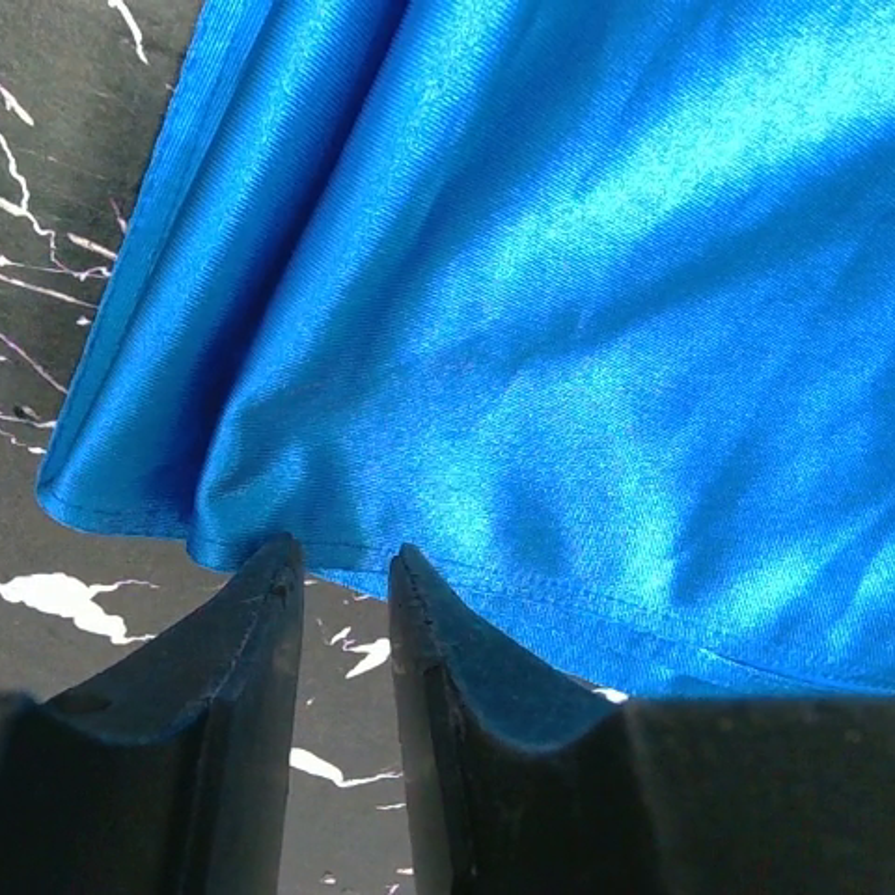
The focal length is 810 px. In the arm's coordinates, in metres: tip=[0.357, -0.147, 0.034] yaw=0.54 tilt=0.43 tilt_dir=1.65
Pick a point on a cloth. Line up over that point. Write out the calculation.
Cloth: at (634, 299)
Spot straight below the gripper: (331, 519)
Offset right in the picture ≈ 0.059 m
Offset up in the picture ≈ 0.040 m
Picture right, in the arm's axes = (cos(yaw), sin(yaw)) = (cos(0.54), sin(0.54)) = (0.858, 0.514)
Picture up, in the arm's axes = (-sin(yaw), cos(yaw)) = (-0.514, 0.858)
Move = offset right × picture right + offset up × picture up = 0.059 × (0.858, 0.514) + 0.040 × (-0.514, 0.858) = (0.030, 0.065) m
Goal = tip + move = (0.357, -0.147) + (0.030, 0.065) = (0.387, -0.082) m
Distance to move = √(0.030² + 0.065²) = 0.072 m
Lined up before the move (within 0.02 m)? 0.072 ≥ 0.02, so no
